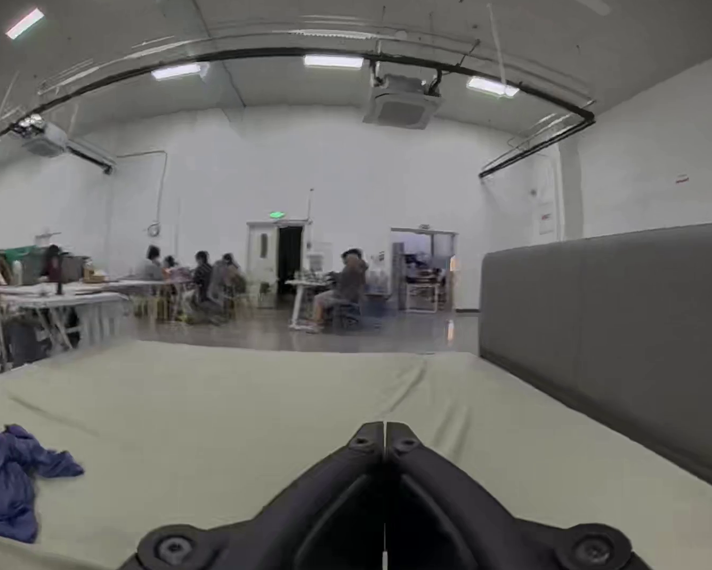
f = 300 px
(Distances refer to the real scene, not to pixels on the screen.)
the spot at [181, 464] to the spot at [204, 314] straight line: 4.70 m
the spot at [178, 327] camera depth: 4.28 m
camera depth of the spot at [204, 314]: 4.63 m
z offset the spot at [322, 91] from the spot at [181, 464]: 5.98 m
